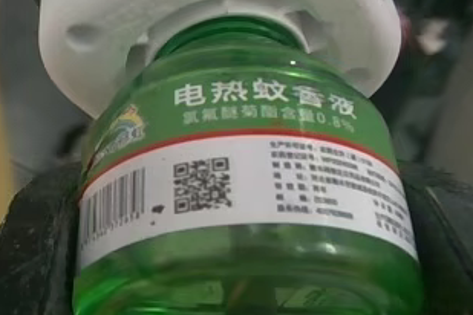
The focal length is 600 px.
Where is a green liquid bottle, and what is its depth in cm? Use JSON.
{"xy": [245, 236], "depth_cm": 5.9}
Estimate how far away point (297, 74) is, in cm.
7.2
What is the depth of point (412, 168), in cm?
7.7
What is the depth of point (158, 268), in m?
0.061
